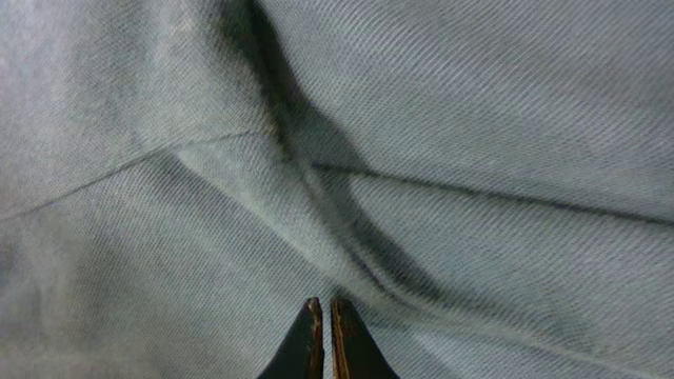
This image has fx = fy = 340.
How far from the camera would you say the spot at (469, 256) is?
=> 7.8 cm.
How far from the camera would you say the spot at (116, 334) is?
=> 12.8 cm.
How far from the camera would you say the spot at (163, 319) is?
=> 11.8 cm.
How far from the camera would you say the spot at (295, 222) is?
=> 8.7 cm.
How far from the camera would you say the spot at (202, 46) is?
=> 8.2 cm.
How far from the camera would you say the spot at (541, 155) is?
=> 7.0 cm.
